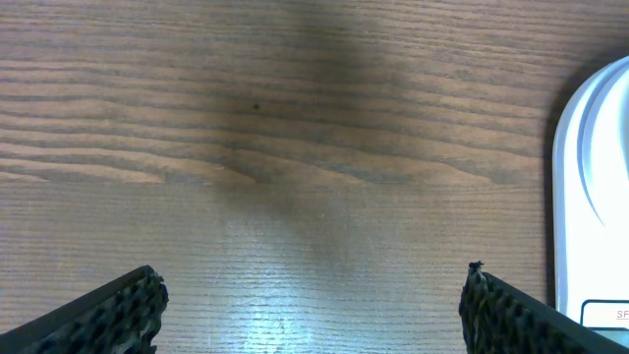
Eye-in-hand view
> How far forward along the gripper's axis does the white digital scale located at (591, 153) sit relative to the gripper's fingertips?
109 millimetres
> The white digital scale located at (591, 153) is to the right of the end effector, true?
Yes
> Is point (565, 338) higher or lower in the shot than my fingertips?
Lower
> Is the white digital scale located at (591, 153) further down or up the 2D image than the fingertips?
Up
